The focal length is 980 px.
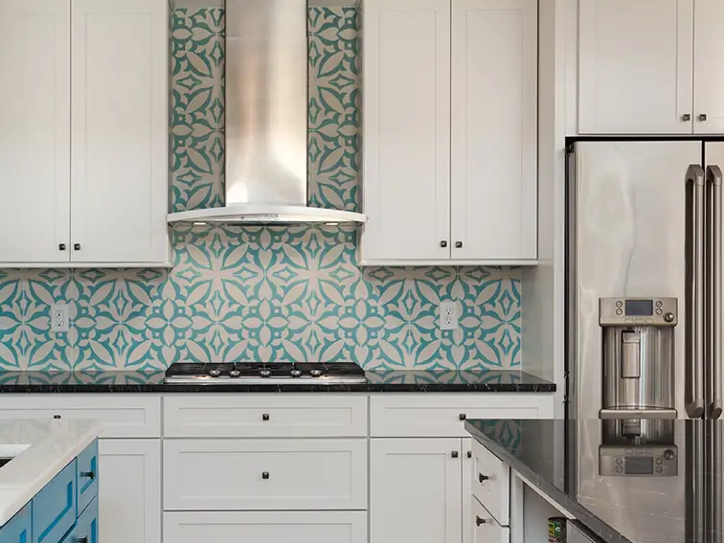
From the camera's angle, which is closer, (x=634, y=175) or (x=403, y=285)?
(x=634, y=175)

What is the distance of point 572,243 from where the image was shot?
3.71 m

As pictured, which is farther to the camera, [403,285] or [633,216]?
[403,285]

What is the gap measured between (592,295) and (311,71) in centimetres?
158

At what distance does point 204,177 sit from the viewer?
4260mm

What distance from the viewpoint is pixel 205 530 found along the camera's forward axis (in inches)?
144

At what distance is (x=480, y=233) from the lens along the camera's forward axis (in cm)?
401

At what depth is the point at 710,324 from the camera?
3.66 m

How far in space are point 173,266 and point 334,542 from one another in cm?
140

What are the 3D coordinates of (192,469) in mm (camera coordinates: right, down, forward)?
(-646, 754, 3646)

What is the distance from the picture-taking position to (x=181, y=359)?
14.0 feet

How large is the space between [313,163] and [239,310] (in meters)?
0.73

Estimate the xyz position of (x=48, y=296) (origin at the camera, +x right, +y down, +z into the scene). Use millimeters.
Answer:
(-1381, 108, 4199)

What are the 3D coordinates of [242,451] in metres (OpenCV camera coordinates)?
(-0.45, 0.69, 3.67)

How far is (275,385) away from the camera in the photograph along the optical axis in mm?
3671

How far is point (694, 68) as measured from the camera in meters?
3.85

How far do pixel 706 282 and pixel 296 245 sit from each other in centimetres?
168

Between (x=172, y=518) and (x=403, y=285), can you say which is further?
(x=403, y=285)

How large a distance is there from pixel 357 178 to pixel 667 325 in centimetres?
144

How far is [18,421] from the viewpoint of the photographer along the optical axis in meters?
2.62

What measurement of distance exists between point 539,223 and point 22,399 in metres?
2.14
